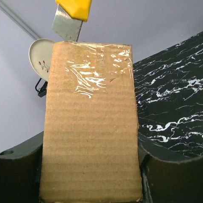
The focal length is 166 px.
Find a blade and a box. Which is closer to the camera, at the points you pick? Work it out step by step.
Blade: pixel (65, 26), depth ≈ 10.7 cm
Box: pixel (91, 135), depth ≈ 8.5 cm
Depths: 8.5 < 10.7
Closer: box
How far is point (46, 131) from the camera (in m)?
0.083
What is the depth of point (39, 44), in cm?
67.0
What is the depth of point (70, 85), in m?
0.093
